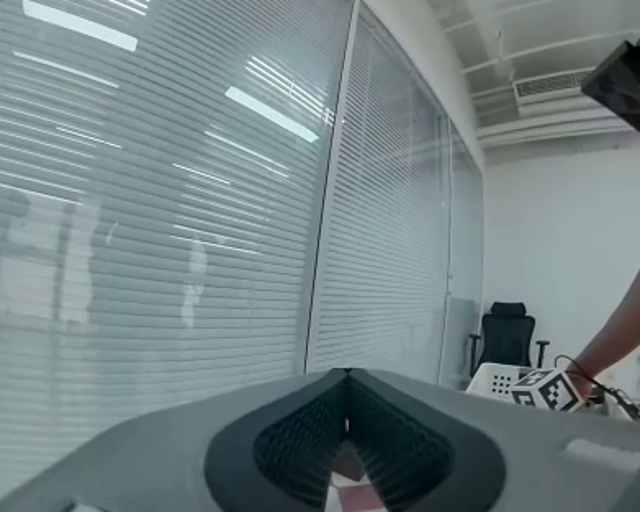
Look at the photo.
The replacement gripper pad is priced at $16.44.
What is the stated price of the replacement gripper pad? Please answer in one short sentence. The replacement gripper pad is priced at $16.44.
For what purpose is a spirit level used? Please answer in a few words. Checking whether surfaces are level
What's the range from the camera to the spot at (475, 113)? [feet] Leave out the unit. 7.1
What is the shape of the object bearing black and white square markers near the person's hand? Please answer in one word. Cube
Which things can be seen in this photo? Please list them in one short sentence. The photo shows a gripper, glass panels with blinds, an office chair, a white basket, a patterned cube and a person's arm.
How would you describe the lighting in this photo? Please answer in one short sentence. The room is brightly lit, and the glass shows reflections of linear lights.
